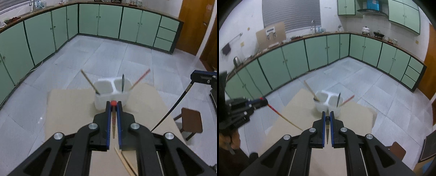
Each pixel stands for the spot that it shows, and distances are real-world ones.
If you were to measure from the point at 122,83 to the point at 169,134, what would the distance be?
0.39 meters

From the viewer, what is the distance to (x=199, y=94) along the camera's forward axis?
129.1 cm

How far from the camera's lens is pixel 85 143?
0.06 meters

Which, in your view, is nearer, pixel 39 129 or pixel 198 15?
pixel 39 129

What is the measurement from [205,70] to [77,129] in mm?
2768

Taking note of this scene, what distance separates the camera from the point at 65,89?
0.54 m

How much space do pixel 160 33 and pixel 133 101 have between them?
1.88 m

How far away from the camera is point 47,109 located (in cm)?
45.7

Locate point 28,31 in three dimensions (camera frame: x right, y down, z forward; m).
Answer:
(-1.013, -0.677, 0.992)

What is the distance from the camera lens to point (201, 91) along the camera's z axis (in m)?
1.33

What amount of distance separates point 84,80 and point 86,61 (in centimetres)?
41.3

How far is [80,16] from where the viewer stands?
6.423ft

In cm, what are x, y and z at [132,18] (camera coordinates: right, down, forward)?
(43.5, -127.9, 175.0)

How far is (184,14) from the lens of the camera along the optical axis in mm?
1673

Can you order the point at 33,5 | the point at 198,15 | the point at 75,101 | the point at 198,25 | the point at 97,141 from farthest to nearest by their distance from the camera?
the point at 198,25 > the point at 198,15 > the point at 33,5 > the point at 75,101 > the point at 97,141

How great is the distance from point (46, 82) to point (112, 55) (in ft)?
3.56

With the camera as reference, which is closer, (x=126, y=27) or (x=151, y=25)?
(x=151, y=25)

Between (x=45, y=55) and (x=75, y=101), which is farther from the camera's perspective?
(x=45, y=55)

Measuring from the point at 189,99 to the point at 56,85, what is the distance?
1730 millimetres

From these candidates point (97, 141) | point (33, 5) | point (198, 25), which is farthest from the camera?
point (198, 25)

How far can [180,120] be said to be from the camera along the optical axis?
3.328ft

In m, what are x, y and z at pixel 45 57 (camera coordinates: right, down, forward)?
(-0.984, -0.456, 1.498)

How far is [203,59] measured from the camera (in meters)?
2.09
